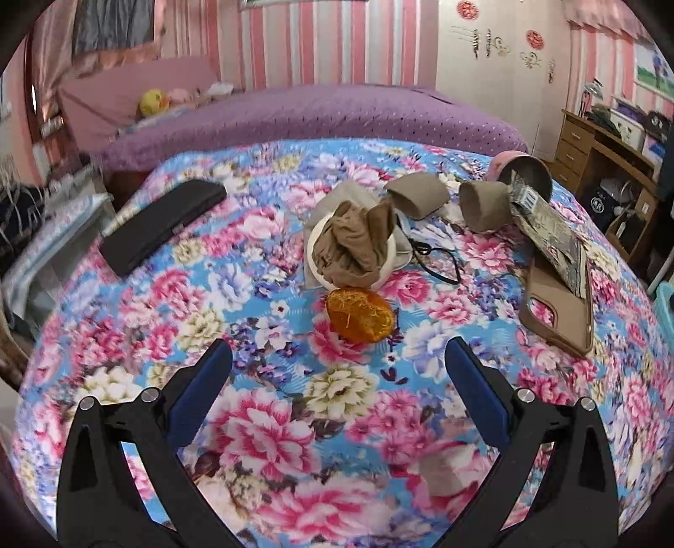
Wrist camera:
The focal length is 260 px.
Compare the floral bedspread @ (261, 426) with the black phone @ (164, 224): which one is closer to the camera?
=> floral bedspread
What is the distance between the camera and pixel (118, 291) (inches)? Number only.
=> 6.5
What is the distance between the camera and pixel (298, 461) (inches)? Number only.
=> 3.8
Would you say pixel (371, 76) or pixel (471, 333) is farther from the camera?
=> pixel (371, 76)
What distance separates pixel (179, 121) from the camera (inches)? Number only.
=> 38.6
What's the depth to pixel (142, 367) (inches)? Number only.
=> 4.8
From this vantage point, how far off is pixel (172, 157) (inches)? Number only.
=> 33.8
